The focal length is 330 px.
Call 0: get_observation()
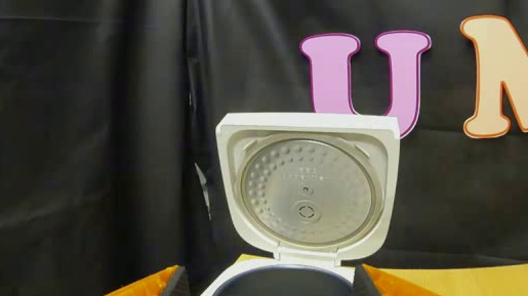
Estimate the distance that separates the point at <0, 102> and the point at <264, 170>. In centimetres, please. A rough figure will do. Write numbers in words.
forty-four centimetres

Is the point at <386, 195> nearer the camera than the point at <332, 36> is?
yes

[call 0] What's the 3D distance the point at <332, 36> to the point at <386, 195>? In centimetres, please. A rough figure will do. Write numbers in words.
forty-nine centimetres

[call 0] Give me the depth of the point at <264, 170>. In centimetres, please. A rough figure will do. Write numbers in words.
forty-three centimetres

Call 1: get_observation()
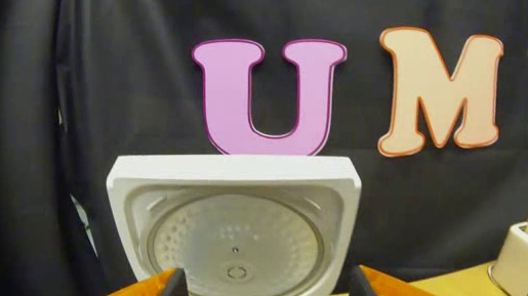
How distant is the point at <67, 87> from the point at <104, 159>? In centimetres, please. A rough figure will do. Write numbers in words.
eighteen centimetres

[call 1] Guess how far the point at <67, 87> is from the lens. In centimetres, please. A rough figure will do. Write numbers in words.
fifty-six centimetres

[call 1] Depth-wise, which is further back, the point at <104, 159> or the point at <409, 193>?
the point at <409, 193>

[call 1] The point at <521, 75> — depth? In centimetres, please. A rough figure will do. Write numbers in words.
sixty centimetres

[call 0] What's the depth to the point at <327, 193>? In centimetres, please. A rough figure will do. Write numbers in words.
forty-one centimetres

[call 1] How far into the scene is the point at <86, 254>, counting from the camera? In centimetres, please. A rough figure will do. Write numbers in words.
sixty-two centimetres

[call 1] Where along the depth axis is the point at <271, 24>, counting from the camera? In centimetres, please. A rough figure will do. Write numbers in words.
sixty centimetres

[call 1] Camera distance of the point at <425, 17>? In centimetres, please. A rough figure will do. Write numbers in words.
fifty-eight centimetres

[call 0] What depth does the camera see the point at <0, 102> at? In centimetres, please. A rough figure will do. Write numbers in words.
forty centimetres

